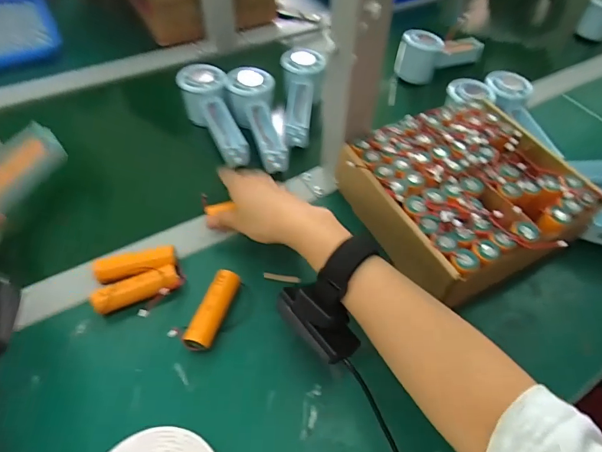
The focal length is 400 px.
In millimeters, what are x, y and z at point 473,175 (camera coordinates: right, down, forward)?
(171, -50, 388)

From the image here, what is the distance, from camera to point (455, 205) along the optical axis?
0.36m

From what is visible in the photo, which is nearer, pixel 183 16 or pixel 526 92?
pixel 526 92

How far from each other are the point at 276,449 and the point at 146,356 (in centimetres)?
13.6

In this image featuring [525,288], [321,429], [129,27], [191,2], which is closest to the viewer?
[321,429]

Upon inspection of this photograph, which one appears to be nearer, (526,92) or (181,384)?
(181,384)

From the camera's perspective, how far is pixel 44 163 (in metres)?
0.43

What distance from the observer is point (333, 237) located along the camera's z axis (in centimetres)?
30.3

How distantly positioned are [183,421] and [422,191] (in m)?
0.28

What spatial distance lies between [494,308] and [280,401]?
22.6cm

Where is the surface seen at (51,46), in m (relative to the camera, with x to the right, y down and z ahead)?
(-0.382, -0.275, 0.636)

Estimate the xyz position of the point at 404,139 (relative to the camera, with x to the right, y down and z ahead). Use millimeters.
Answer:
(109, -91, 415)

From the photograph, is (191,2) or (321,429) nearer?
(321,429)

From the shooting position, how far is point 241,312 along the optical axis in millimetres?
376

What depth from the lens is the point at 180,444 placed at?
0.29 m

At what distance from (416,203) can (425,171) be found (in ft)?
0.15

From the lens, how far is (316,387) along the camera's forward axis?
0.33 m

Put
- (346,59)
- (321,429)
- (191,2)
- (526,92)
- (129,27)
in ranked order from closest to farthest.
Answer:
(321,429)
(346,59)
(526,92)
(191,2)
(129,27)

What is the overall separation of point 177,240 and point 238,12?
1.391 ft

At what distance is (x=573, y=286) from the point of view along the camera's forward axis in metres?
0.40

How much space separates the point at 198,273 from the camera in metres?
0.40

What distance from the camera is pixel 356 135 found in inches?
16.47

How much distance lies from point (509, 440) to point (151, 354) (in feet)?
0.92
